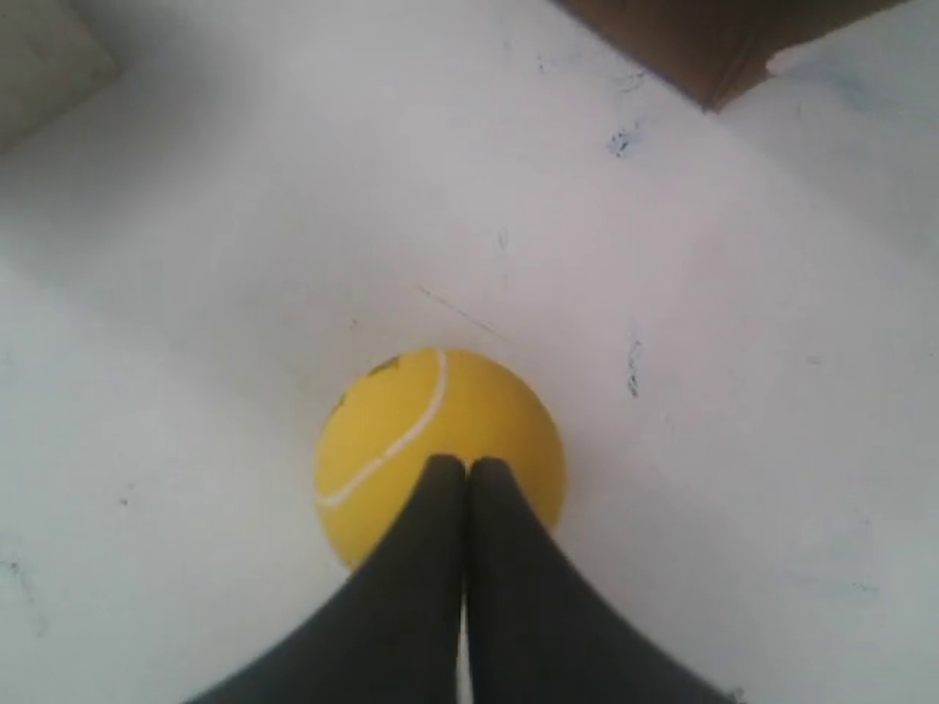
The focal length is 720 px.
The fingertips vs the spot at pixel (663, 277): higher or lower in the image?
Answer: Lower
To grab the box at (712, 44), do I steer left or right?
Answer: Right
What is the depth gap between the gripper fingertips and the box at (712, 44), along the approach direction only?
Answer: Roughly 117 millimeters
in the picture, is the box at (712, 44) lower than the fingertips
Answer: No
